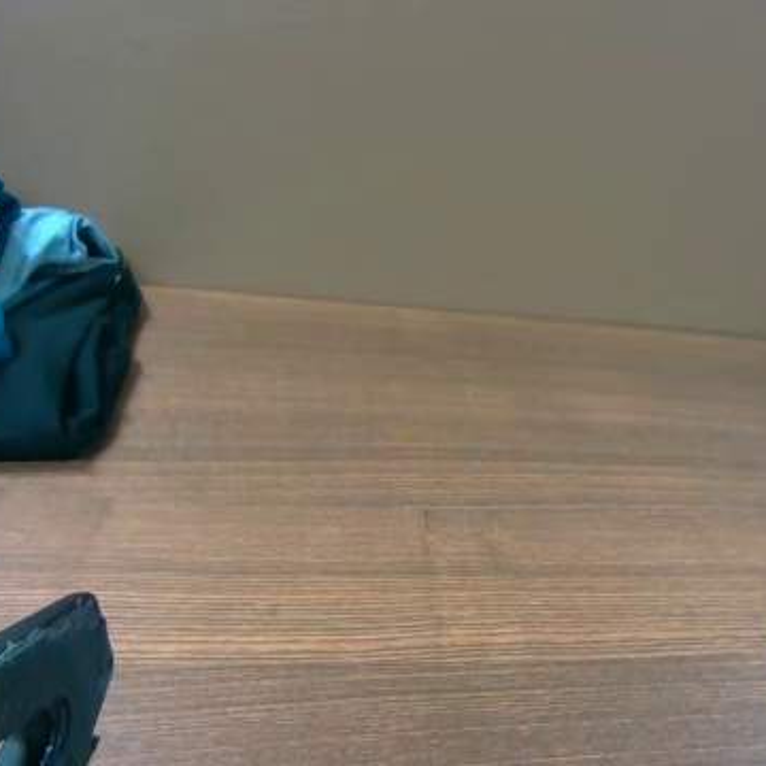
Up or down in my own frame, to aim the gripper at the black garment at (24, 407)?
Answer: Down.
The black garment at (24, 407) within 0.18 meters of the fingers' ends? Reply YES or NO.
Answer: NO.
